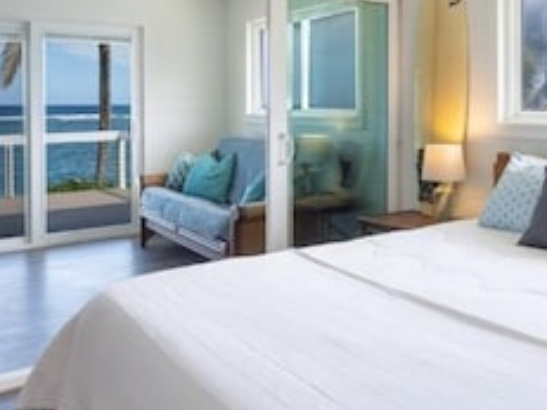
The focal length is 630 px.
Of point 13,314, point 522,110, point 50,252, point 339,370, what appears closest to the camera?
point 339,370

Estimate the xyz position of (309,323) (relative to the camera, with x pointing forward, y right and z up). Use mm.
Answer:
(1891, 120, -327)

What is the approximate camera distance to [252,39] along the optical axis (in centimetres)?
662

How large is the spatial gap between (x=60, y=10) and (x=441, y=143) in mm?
4069

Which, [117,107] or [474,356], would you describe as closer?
[474,356]

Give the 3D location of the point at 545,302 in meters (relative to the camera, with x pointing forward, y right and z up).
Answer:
(1.97, 0.88, -0.31)

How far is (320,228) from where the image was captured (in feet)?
14.9

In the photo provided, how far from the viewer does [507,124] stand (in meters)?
3.64

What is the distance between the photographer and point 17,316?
177 inches

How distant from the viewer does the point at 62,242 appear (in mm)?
6519

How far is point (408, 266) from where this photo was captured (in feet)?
8.12

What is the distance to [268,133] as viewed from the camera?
409 centimetres

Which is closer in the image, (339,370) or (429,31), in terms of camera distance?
(339,370)

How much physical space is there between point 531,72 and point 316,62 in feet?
4.94

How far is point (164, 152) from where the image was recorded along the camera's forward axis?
687 centimetres

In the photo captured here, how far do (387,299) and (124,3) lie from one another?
17.4ft

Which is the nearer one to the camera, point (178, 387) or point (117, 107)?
point (178, 387)

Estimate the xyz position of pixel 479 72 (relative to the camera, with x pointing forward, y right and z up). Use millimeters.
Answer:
(3784, 1324, 845)

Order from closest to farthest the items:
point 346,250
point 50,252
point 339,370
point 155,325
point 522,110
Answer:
point 339,370 < point 155,325 < point 346,250 < point 522,110 < point 50,252

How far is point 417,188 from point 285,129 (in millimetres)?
1057

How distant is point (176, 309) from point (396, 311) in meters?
0.67

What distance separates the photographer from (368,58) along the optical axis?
4.41 metres

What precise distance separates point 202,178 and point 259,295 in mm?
3628
